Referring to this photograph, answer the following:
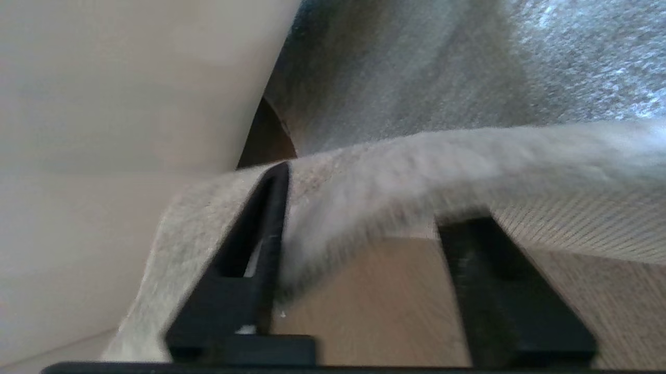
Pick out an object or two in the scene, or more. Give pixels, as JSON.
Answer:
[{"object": "floor", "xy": [375, 302]}]

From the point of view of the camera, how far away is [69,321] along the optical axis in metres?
0.47

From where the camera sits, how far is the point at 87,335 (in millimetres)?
535

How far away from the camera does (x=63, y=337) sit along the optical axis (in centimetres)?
49.8

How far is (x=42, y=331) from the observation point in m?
0.45
